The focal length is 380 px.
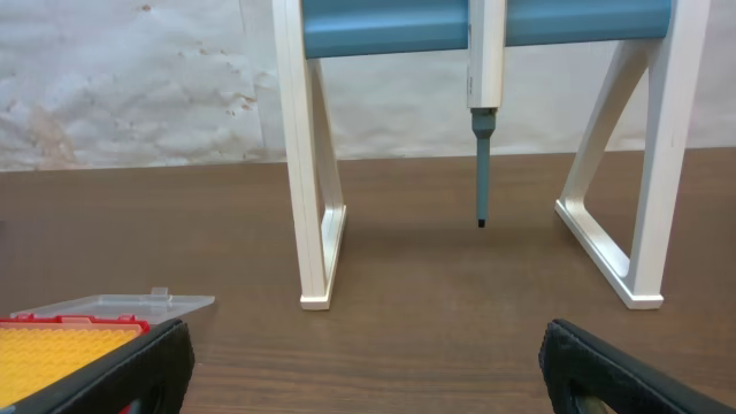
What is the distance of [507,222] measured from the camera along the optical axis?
1.432ft

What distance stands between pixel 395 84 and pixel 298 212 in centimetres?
32.6

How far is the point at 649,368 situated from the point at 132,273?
0.450 metres

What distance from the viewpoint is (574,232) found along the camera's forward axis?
404mm

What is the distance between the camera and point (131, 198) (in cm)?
55.3

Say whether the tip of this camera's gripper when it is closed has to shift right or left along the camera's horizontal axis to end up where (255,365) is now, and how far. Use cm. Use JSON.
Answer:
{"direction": "left", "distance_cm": 8.6}

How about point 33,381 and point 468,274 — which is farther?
point 468,274

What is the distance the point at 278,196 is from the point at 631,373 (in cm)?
49.4

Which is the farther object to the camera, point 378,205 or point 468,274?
point 378,205

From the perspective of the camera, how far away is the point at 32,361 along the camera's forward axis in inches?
9.50

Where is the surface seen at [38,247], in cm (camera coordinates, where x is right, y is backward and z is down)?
(-40.0, -45.7, 4.7)

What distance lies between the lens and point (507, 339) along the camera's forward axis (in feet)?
0.976

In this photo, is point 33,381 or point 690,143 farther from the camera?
point 690,143

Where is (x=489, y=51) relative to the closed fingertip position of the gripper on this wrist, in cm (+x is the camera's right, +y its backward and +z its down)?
(8.2, -14.9, -13.6)

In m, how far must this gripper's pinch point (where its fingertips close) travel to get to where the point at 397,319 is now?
0.235

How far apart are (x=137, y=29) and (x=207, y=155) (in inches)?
8.17

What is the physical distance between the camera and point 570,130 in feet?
1.884

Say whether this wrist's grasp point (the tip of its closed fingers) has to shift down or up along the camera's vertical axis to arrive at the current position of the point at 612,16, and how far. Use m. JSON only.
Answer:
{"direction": "up", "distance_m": 0.164}

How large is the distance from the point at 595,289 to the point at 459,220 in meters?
0.158

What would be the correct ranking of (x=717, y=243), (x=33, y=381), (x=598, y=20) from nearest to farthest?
1. (x=33, y=381)
2. (x=598, y=20)
3. (x=717, y=243)

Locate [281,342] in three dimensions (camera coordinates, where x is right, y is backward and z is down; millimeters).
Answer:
(-70, -312, 110)

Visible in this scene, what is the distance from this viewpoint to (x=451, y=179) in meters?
0.536

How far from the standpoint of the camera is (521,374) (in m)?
0.271

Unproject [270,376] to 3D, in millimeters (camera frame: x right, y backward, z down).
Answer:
(-72, -284, 126)

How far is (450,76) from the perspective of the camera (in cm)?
55.2

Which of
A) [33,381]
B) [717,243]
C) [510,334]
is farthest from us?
[717,243]
